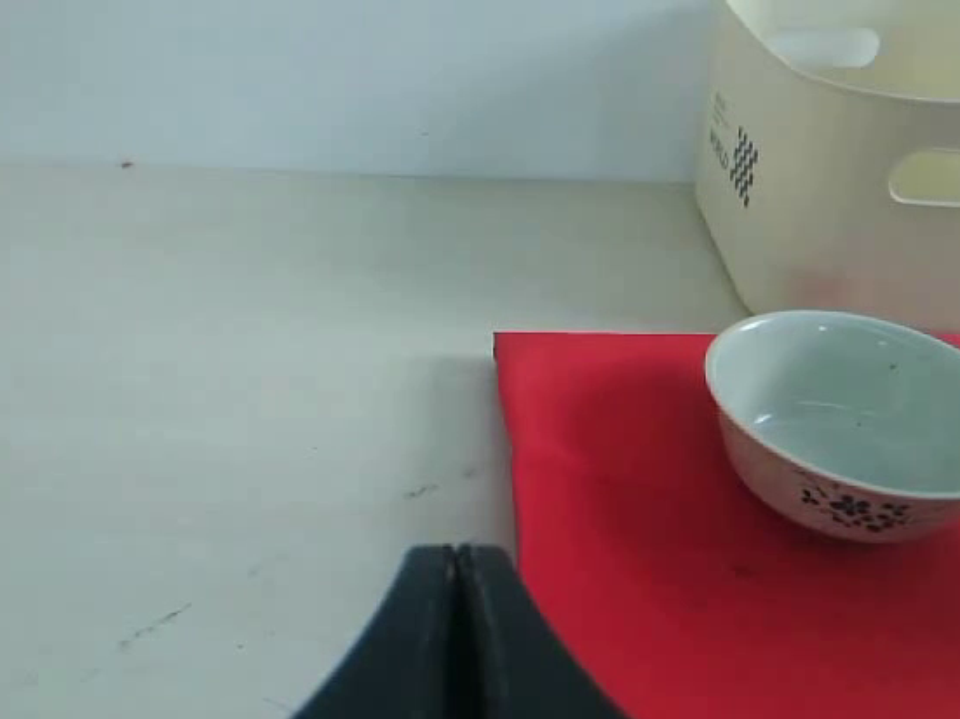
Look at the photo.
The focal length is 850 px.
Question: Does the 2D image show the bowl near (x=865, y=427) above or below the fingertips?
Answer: above

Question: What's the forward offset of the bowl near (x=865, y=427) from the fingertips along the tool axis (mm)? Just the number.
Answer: 263

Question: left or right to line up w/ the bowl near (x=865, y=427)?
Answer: right

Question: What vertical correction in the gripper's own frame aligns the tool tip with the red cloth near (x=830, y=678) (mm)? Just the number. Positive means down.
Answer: 133

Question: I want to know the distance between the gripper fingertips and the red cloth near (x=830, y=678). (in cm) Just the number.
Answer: 23.7

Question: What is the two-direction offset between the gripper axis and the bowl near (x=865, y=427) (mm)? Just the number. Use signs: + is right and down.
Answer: [187, 88]

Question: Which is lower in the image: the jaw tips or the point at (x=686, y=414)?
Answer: the jaw tips

